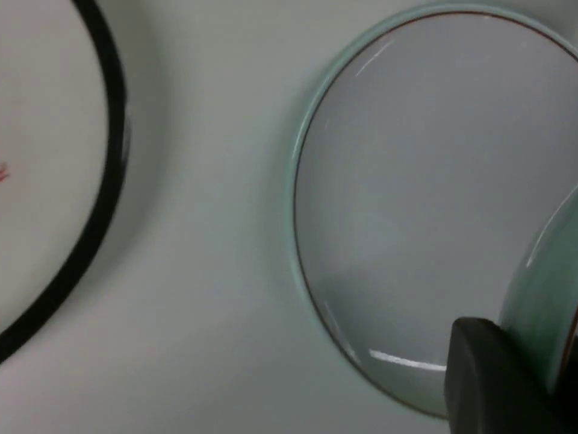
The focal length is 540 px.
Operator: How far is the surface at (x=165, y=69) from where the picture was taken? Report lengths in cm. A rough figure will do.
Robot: Approximately 23 cm.
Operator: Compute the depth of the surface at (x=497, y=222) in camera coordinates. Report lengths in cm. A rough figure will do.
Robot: 26 cm from the camera.
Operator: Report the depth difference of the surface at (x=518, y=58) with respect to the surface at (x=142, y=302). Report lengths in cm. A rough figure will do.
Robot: My estimate is 4 cm.
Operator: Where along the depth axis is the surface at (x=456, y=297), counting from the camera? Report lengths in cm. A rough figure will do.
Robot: Approximately 25 cm.
